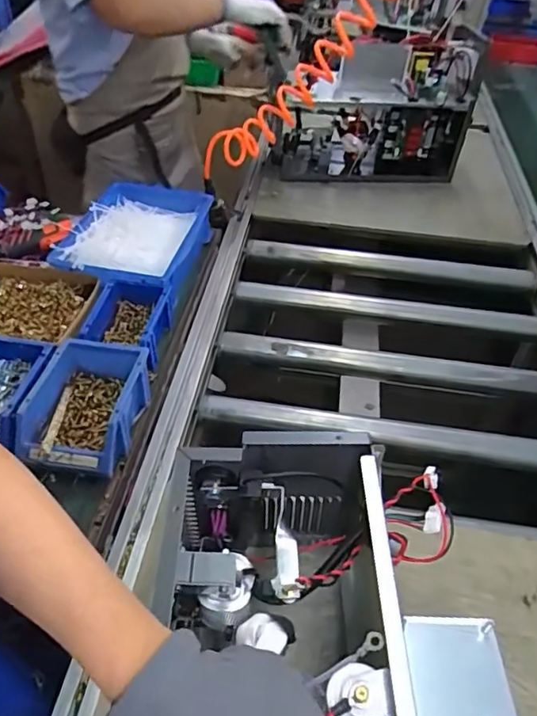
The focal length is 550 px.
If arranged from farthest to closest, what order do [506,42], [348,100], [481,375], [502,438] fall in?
[506,42], [348,100], [481,375], [502,438]

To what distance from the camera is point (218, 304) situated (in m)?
1.005

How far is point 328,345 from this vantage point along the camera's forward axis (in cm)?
93.6

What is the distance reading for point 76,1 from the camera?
3.507 ft

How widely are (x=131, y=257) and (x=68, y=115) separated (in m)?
0.621

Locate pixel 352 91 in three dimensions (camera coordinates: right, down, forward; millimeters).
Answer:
(184, -583, 1226)

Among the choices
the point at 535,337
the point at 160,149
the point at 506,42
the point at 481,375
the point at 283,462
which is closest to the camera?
the point at 283,462

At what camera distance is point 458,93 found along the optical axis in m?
1.217

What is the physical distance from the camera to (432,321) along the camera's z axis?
1.034 metres

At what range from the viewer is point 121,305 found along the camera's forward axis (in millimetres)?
881

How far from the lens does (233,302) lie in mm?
1115

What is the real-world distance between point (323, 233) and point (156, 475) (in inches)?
26.66

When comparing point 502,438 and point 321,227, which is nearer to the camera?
point 502,438

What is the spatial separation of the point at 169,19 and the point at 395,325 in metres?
0.713

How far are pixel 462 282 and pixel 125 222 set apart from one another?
2.216ft

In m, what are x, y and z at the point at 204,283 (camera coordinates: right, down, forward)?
(-0.119, -0.139, 1.024)

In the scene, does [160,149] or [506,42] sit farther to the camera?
[506,42]

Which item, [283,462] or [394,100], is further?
[394,100]

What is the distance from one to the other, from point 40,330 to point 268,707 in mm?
673

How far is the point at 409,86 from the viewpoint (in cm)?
124.7

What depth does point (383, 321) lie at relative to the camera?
1040 mm

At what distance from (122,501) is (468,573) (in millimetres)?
425

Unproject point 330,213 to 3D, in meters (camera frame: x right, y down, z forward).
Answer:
(0.137, -0.320, 1.233)
